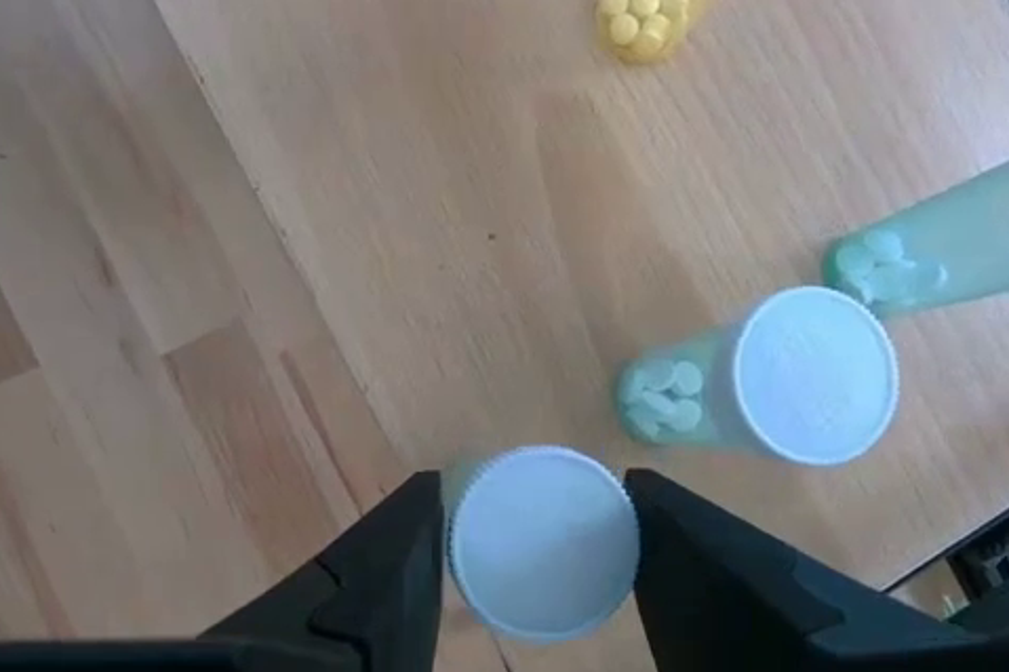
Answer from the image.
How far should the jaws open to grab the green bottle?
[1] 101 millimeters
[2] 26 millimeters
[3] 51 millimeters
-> [2] 26 millimeters
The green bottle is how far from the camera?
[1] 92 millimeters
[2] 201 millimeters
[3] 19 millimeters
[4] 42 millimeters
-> [1] 92 millimeters
